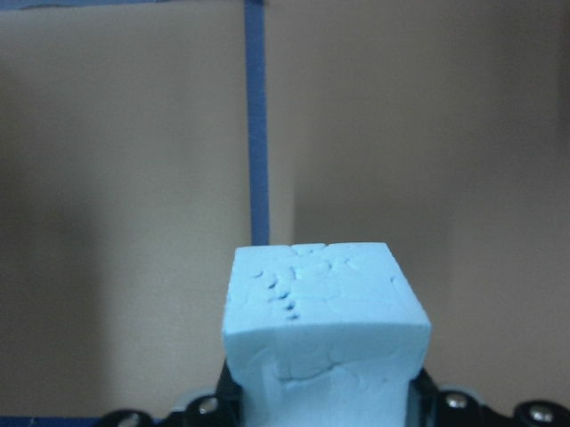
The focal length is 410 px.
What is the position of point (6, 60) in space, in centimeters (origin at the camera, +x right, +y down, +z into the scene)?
(-14.8, -8.1, 21.6)

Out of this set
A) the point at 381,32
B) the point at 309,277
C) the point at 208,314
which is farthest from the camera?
the point at 208,314

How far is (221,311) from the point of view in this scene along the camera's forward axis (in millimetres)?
229

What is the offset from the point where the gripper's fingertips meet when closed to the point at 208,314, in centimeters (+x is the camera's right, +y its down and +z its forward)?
(-5.5, -0.1, 7.0)

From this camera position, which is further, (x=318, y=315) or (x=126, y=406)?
(x=126, y=406)

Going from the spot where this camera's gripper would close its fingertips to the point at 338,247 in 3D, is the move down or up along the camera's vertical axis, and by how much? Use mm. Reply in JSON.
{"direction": "up", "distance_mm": 44}

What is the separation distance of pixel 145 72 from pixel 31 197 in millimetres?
93

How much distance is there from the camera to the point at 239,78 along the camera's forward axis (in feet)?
0.696

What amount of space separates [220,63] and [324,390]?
16.3cm

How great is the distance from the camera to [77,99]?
0.714 ft

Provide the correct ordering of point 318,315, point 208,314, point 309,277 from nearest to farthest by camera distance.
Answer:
1. point 318,315
2. point 309,277
3. point 208,314

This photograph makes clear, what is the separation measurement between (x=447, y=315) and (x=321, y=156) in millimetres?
109

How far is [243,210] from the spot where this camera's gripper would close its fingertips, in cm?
9.2

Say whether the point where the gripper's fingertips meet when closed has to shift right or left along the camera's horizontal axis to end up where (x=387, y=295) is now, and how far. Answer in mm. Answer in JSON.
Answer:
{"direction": "right", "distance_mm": 20}

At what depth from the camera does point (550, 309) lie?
0.723 feet

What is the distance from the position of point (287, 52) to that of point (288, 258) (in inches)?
4.36

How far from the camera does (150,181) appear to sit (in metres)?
0.222

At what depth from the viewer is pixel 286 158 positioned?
21.6cm

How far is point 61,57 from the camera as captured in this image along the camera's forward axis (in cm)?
21.5

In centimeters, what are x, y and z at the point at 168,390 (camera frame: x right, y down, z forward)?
(-6.8, 10.2, 23.8)

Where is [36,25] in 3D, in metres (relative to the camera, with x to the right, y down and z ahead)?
(-0.130, -0.098, 0.213)

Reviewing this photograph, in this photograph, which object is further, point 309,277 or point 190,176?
point 190,176

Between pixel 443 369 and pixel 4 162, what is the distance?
0.265 meters

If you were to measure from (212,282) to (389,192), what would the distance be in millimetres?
107

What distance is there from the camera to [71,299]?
233mm

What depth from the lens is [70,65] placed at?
0.215m

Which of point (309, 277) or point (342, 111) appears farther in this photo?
point (342, 111)
